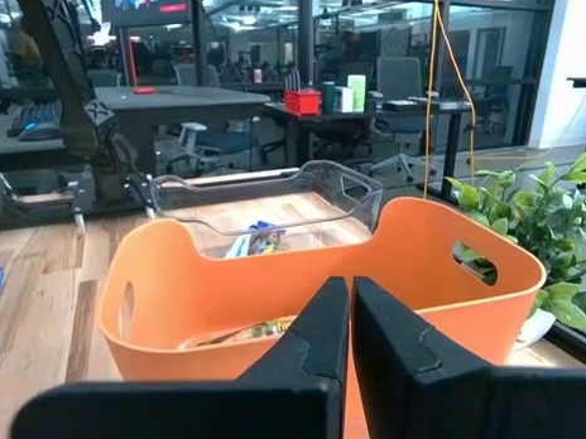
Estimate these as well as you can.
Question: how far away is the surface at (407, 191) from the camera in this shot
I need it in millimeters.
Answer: 3429 millimeters or so.

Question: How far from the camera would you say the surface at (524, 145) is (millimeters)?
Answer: Roughly 4801 millimeters from the viewpoint.

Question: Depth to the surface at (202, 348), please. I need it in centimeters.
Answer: It's roughly 20.0 centimeters from the lens.

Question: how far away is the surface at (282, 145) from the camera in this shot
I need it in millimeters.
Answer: Close to 3437 millimeters.

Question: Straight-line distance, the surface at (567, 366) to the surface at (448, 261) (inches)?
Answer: ~5.4 inches

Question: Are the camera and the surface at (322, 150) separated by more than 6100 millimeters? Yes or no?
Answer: no

